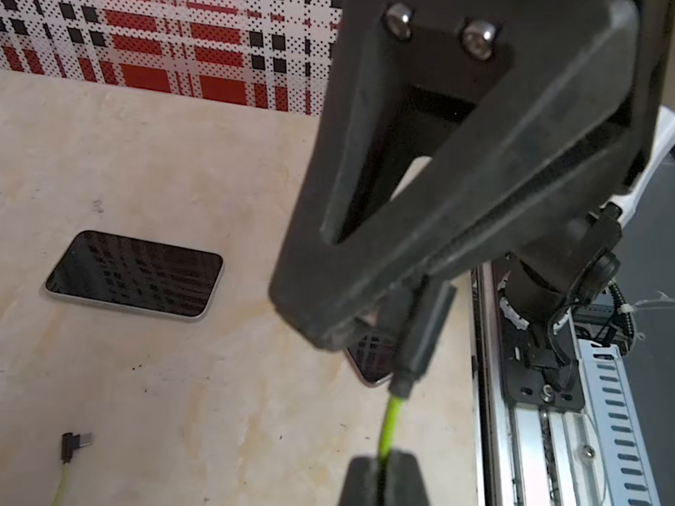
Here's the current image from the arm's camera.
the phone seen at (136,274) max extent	14.9 centimeters.
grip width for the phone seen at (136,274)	6.9 centimeters.
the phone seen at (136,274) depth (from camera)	46.5 centimeters.
